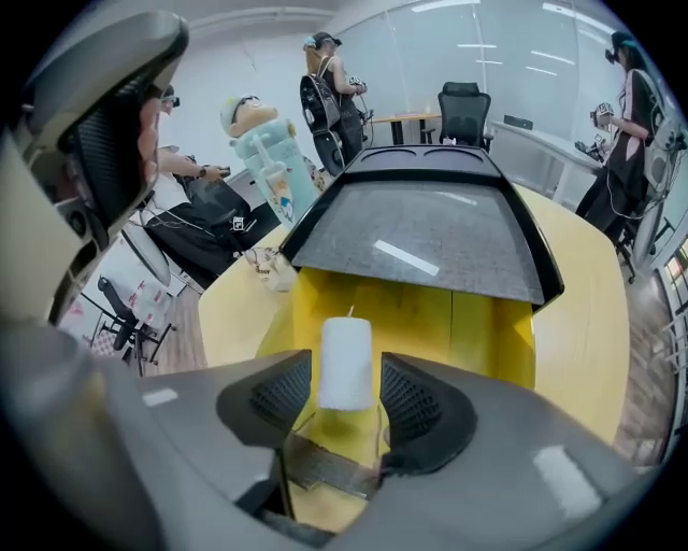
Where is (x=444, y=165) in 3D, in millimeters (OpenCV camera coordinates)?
(109, -119, 145)

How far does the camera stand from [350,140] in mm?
1052

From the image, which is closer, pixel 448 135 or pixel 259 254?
pixel 259 254

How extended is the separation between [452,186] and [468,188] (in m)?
0.017

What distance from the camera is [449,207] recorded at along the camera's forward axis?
12.5cm

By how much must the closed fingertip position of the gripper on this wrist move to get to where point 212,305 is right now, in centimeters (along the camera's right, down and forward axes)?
(-22.0, 0.3, 11.8)

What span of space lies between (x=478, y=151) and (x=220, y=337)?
439mm

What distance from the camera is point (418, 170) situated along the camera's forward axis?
0.149 m

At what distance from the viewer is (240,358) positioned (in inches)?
6.55

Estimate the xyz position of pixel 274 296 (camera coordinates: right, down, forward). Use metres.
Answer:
(-0.099, 0.034, 0.211)

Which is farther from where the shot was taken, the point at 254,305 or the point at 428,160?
the point at 254,305

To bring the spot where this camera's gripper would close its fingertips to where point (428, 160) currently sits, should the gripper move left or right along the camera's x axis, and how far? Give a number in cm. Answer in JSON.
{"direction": "right", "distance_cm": 10.3}

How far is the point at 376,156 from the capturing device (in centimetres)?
19.5

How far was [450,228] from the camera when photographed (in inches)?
4.50

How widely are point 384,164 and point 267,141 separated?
13.5 centimetres

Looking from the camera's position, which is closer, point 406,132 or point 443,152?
point 443,152

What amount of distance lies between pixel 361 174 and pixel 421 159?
76mm

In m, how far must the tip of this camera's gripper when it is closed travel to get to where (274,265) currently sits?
0.147

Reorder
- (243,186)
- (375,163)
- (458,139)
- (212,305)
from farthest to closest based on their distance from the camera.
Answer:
(243,186) → (458,139) → (212,305) → (375,163)

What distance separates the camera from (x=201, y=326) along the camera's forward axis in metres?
0.204

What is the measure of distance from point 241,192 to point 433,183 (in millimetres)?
2533

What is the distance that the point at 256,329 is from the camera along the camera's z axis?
0.186 m

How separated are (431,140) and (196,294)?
2905mm

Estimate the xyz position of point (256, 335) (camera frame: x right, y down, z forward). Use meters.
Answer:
(-0.113, 0.079, 0.181)

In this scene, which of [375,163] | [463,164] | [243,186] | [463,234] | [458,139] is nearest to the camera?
[463,234]

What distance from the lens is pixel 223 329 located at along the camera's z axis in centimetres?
19.4
